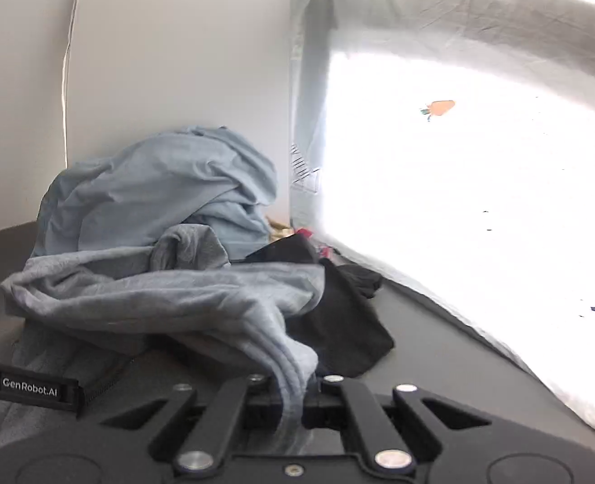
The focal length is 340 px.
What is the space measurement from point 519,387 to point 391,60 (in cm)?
55.8

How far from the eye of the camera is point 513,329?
43.7cm

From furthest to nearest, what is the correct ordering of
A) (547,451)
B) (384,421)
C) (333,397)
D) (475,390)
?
(475,390)
(333,397)
(384,421)
(547,451)

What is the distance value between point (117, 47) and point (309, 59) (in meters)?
0.372

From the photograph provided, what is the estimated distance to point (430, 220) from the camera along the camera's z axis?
1.743ft

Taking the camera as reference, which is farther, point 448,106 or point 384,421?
point 448,106

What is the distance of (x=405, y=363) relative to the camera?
414 millimetres

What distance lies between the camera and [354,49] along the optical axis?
1.804 ft

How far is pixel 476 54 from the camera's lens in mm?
398

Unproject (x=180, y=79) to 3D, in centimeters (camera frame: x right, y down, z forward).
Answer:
(-17.8, -25.7, 45.9)

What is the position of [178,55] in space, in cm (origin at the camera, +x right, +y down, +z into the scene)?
(-18.2, -29.4, 44.4)

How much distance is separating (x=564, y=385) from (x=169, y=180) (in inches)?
25.39

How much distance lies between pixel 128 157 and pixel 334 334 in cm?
36.0

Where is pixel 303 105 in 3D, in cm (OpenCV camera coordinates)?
(1.3, -27.6, 64.2)

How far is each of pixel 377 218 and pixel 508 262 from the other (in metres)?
0.255

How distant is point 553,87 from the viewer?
0.327 metres

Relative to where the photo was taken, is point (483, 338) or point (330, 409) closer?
point (330, 409)

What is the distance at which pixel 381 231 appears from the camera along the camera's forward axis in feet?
2.013

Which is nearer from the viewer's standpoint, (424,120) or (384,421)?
(384,421)

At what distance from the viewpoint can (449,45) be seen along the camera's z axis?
425 millimetres

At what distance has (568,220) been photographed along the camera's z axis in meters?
0.352

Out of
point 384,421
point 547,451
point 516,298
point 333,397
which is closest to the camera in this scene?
point 547,451

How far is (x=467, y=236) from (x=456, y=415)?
1.563 ft
